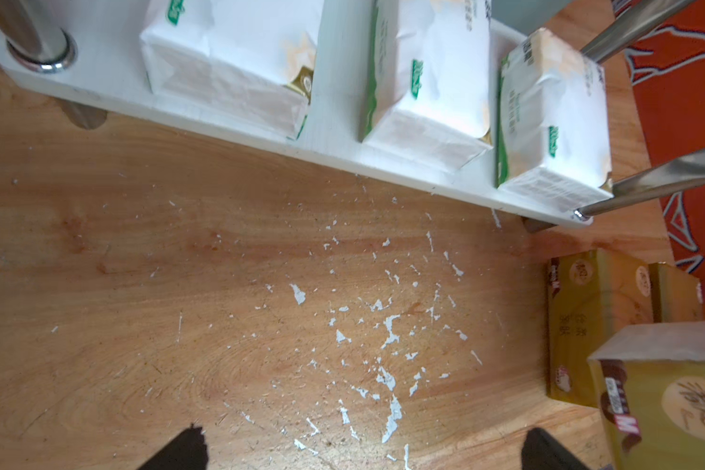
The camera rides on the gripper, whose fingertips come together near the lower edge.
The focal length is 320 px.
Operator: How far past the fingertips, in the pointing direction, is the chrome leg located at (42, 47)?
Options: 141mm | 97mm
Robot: 141mm
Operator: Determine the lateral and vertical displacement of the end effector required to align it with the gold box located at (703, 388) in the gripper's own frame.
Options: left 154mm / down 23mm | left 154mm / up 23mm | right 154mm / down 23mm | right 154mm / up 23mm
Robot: right 154mm / down 23mm
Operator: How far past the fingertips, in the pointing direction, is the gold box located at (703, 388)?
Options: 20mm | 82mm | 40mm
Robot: 40mm
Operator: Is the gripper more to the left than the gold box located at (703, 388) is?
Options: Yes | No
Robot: Yes
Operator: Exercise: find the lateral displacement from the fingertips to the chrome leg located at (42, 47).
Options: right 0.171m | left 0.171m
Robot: left 0.171m
